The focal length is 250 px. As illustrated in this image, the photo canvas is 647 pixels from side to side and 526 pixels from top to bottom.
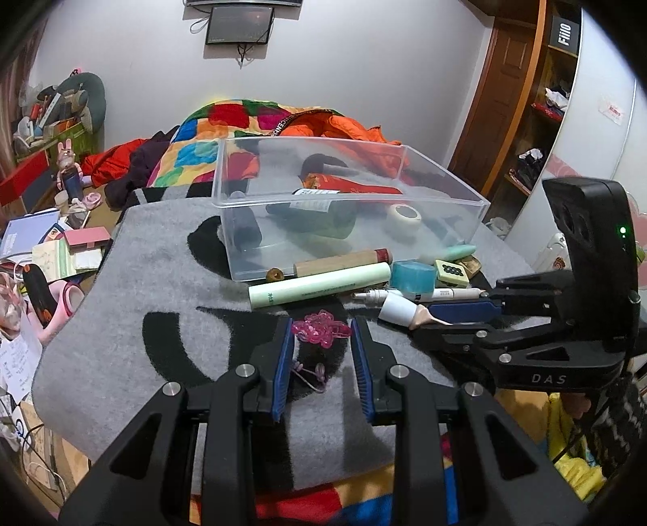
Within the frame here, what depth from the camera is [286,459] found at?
0.10 m

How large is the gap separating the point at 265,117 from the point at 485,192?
1.29 metres

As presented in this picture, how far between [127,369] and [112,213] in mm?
808

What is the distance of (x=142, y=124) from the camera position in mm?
1182

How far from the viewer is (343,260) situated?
19.1 cm

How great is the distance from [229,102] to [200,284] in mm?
889

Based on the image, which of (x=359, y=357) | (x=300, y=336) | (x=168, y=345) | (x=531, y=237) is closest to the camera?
(x=359, y=357)

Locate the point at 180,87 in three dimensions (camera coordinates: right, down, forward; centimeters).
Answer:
(-94.5, -114.8, 113.5)

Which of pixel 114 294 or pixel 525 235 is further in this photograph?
pixel 525 235

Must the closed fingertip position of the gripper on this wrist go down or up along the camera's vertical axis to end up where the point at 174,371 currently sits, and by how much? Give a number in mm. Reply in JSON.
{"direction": "down", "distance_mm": 32}

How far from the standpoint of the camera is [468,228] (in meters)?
0.23

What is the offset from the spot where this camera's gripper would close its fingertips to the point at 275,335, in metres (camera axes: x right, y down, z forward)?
(-0.020, -0.003, -0.029)

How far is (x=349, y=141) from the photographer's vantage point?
0.29 metres

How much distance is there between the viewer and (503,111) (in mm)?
1386

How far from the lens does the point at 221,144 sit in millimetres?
227

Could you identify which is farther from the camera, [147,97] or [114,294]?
[147,97]

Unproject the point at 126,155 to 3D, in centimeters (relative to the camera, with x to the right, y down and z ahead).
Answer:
(-86.6, -46.3, 75.6)

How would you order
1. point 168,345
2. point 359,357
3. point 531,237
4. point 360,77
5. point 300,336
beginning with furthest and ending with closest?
point 360,77, point 531,237, point 168,345, point 300,336, point 359,357

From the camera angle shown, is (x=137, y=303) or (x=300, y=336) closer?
(x=300, y=336)

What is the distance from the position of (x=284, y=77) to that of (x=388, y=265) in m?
1.73

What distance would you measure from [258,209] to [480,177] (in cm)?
232.8

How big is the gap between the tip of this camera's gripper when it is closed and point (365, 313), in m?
0.06

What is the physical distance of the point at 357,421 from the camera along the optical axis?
117mm

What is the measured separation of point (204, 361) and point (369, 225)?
151mm

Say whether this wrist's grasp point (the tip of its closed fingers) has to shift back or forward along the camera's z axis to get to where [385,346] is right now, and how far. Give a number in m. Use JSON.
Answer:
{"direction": "back", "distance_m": 0.037}

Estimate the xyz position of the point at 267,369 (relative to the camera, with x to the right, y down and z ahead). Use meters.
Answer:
(-0.020, 0.039, 0.081)

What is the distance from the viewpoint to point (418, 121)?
1.86m
